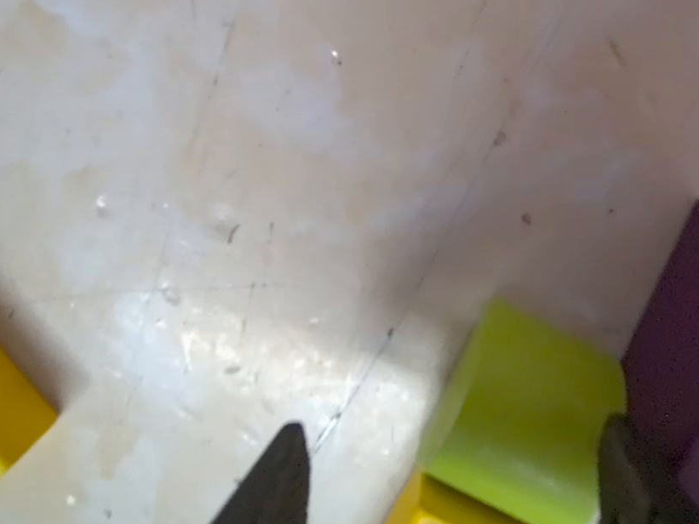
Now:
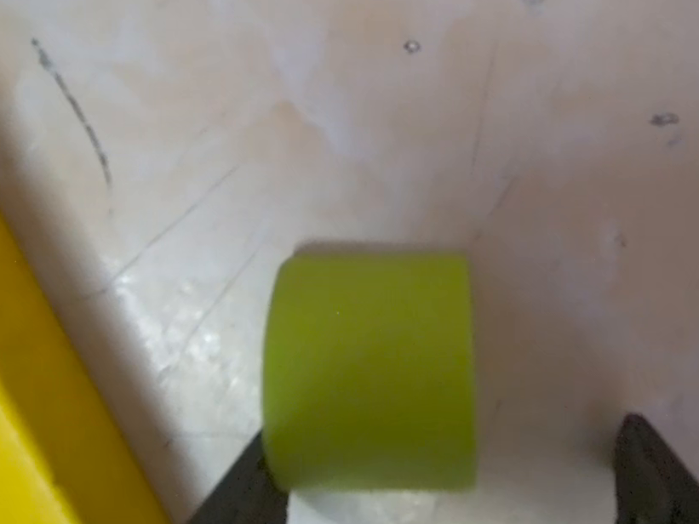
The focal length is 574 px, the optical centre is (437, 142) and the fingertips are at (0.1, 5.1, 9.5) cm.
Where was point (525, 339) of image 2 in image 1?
[278, 164]
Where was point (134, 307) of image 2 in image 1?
out of view
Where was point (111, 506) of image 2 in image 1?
out of view
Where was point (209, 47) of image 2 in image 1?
out of view
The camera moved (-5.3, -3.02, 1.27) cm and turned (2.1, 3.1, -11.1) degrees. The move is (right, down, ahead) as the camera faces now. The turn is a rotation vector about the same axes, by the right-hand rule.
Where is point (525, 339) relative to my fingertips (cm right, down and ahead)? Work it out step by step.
Same point in image 1: (278, 164)
Lens distortion: small
Corrected for the turn = (278, 164) rotated by (-2.1, -3.1, 11.1) degrees = (241, 151)
Disparity in x = 241 - 525 = -284 px
Pixels from centre = 241 - 437 = -196 px
Depth = (focal length · move right - pixels from centre · move ahead) / disparity = (574 · (-5.3) - (-196) · 1.27) / (-284) = (-3042.2 - (-248.92)) / (-284) = -2793.28 / (-284) = 9.8 cm
Right of the camera ≈ 1.5 cm
Down from the camera ≈ 3.1 cm
Offset = (right, down, depth) - fingertips = (1.5, 3.1, 9.8) - (0.1, 5.1, 9.5) = (1.4, -2.0, 0.3) cm
If I closed now, would that point be between the fingertips? maybe
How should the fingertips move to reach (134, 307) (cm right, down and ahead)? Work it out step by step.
Same point in image 1: out of view, so can't triangulate
Estimated depth ≈ 9.7 cm
Right of the camera ≈ -5.1 cm
Down from the camera ≈ 2.6 cm
Offset = (right, down, depth) - fingertips = (-5.1, 2.6, 9.7) - (0.1, 5.1, 9.5) = (-5.2, -2.5, 0.2) cm
If I closed now, would that point be between the fingertips? no
